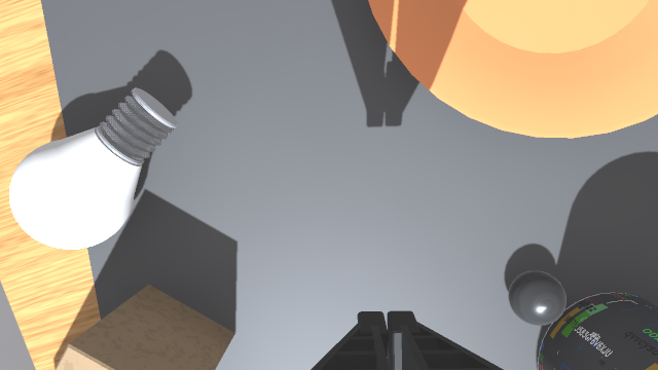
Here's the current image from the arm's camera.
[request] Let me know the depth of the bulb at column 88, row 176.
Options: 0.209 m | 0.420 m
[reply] 0.209 m
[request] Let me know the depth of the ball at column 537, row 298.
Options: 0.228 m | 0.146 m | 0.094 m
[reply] 0.228 m
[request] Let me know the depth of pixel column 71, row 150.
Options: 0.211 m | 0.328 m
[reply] 0.211 m
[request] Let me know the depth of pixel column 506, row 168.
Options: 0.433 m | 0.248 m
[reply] 0.248 m
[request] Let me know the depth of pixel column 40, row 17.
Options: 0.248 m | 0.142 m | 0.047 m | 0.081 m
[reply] 0.248 m
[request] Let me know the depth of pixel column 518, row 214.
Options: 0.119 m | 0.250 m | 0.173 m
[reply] 0.250 m
